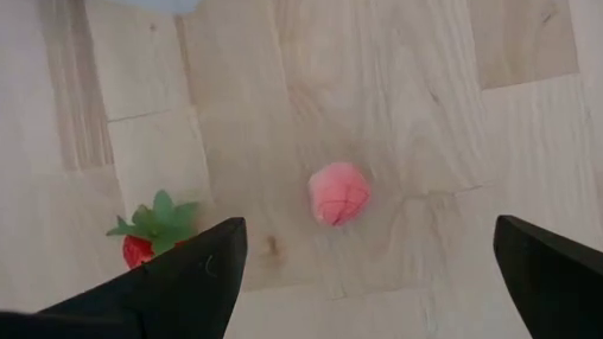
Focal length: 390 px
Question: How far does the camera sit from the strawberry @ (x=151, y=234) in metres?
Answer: 0.177 m

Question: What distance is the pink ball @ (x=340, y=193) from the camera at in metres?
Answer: 0.164 m

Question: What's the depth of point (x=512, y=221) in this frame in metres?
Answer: 0.096 m

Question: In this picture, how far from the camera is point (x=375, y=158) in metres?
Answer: 0.181 m

